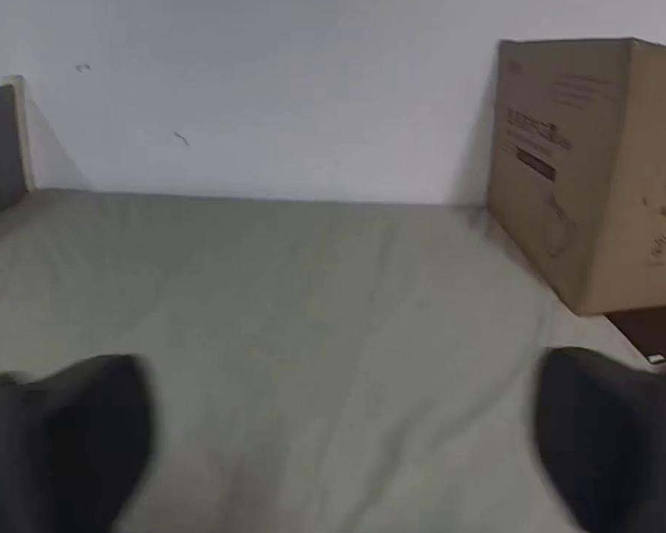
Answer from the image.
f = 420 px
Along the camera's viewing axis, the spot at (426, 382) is 0.57 meters out.
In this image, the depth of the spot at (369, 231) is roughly 1.02 meters.
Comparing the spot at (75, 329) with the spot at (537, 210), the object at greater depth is the spot at (537, 210).
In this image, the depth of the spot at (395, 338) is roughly 0.65 meters.
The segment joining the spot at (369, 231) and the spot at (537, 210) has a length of 0.40 meters.
